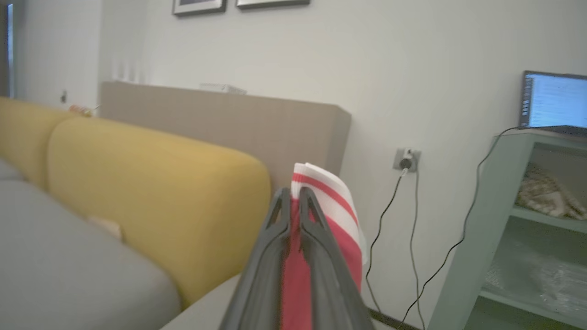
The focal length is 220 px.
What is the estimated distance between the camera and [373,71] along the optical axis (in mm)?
958

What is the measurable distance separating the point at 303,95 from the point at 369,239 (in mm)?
753

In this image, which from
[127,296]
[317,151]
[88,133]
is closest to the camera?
[127,296]

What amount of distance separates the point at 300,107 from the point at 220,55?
2.540ft

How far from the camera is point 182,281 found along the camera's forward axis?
66.3 centimetres

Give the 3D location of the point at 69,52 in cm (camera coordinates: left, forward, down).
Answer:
(167.7, 157.2, -91.3)

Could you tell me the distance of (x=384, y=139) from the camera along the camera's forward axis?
0.971m

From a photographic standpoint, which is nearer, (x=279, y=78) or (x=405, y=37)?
(x=405, y=37)

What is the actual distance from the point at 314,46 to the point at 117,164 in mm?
964

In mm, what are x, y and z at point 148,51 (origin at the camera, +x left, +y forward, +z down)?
(1011, 1521, -864)

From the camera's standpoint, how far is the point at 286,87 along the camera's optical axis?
1127 millimetres

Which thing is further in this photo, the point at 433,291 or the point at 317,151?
the point at 433,291

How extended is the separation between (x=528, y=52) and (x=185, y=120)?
140.9 centimetres

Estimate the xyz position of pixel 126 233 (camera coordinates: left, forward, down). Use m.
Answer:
(0.590, 0.776, 0.209)

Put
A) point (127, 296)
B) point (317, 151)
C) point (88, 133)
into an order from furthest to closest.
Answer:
point (88, 133) → point (317, 151) → point (127, 296)

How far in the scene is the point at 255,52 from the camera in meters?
1.179

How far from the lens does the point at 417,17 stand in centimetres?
87.0

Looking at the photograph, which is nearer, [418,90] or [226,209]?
[226,209]

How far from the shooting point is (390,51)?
922 mm

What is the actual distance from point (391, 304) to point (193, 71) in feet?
5.439

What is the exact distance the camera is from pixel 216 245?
2.103 feet

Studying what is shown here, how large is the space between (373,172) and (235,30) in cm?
105.2

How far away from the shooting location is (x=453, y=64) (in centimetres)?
83.8
